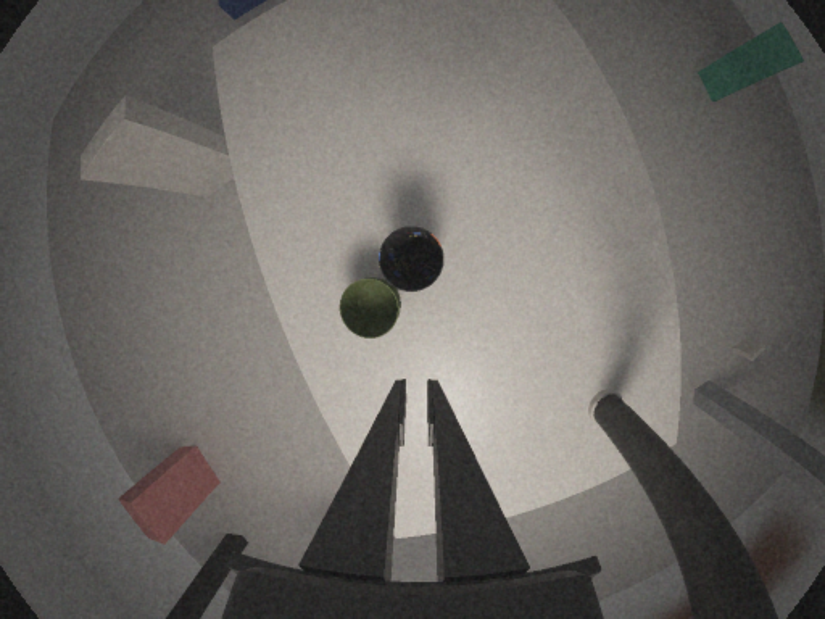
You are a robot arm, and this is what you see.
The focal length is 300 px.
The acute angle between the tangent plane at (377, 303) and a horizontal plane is 0°.
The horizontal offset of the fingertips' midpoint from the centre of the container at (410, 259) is 6.8 centimetres.
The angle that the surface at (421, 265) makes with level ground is 1°.
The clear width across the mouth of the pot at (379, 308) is 10.0 centimetres.
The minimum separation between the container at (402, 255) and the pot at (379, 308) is 1.8 centimetres.
